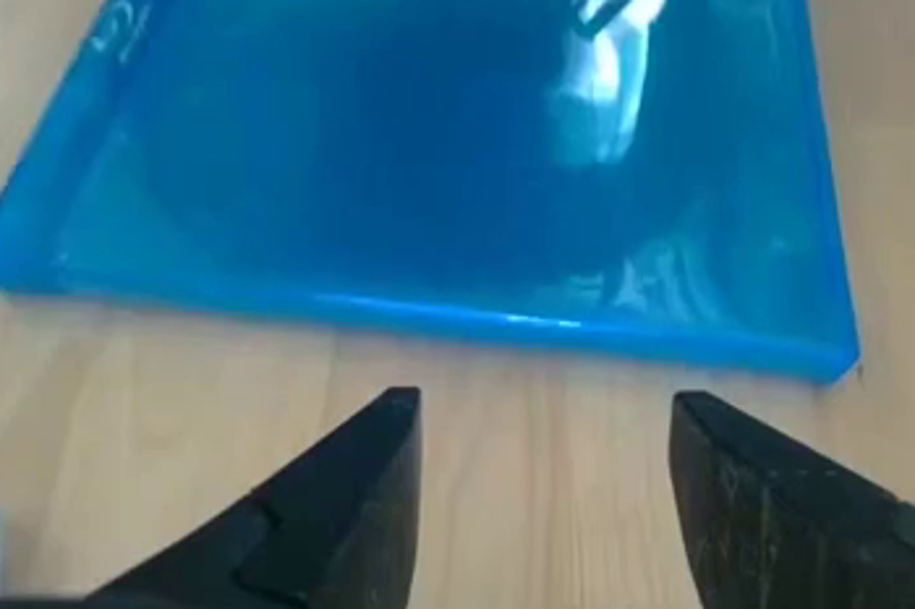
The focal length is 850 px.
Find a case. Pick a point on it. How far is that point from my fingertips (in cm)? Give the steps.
Where the fingertips would meet: pixel (560, 446), depth ~ 10.9 cm
Case: pixel (424, 121), depth ~ 19.9 cm
Ahead = object depth - fingertip depth = 19.9 - 10.9 = 9.0 cm
Right of the fingertips ~ -2.3 cm
Down from the fingertips ~ -6.1 cm
Straight-line distance = sqrt(ahead**2 + right**2 + down**2) = sqrt(9.0**2 + (-2.3)**2 + (-6.1)**2) = 11.1 cm
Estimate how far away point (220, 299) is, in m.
0.173
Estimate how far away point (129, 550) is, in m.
0.147
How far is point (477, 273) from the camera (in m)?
0.176
